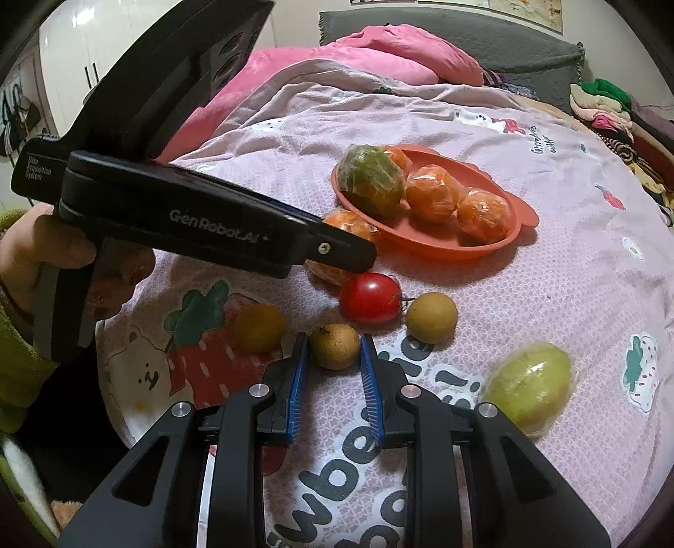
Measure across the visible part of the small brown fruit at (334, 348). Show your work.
Actual size ~ 2.2 cm
Opposite edges: (334, 323), (334, 370)
Size in the image = 370 - 323 = 47 px
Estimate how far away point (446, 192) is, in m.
0.154
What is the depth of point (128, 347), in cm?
13.8
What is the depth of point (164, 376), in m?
0.122
